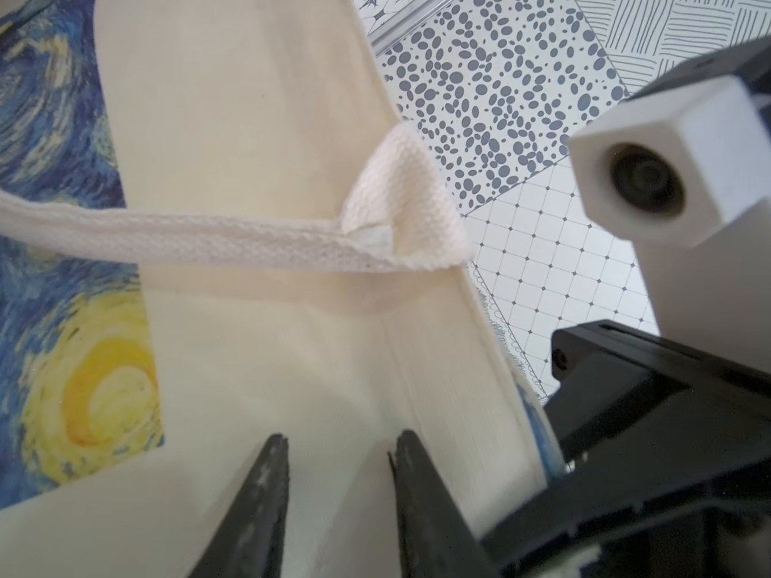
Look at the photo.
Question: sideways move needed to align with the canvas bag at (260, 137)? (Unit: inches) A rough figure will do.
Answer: 1 left

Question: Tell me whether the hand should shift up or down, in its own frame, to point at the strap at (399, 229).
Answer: up

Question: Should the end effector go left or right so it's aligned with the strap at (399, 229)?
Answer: right

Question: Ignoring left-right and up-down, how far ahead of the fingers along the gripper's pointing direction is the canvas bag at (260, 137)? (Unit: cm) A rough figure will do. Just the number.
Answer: 5

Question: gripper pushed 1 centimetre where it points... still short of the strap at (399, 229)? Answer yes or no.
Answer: yes

